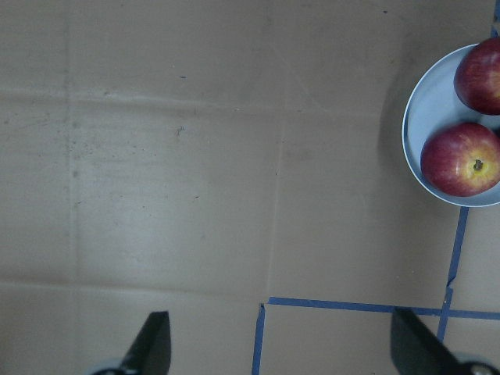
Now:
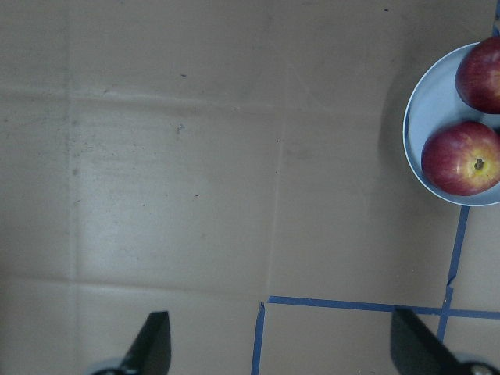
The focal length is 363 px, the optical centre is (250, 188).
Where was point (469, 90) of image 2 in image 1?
[468, 91]
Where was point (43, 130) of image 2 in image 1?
[43, 132]
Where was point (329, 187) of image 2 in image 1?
[328, 189]
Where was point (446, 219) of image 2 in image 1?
[446, 220]
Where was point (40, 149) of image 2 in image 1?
[40, 151]
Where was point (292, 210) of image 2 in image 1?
[292, 211]
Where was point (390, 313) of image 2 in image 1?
[390, 314]
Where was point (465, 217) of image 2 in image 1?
[464, 218]
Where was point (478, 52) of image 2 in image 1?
[477, 54]
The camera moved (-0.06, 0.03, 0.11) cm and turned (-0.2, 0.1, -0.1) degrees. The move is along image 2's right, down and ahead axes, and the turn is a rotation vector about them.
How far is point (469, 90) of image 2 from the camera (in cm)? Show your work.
Match in image 1: (468, 91)
Lens distortion: small
Without the rotation = (468, 91) rotated by (0.2, -0.1, 0.1) degrees = (468, 90)
Parallax in x = 468 − 469 = -1 px, too small to triangulate
Depth by eye ≈ 37.4 cm
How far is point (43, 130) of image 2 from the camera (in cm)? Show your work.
Match in image 1: (43, 132)
Lens distortion: small
Without the rotation = (43, 132) rotated by (0.2, -0.1, 0.1) degrees = (42, 130)
Parallax in x = 42 − 43 = -1 px, too small to triangulate
Depth by eye ≈ 42.8 cm
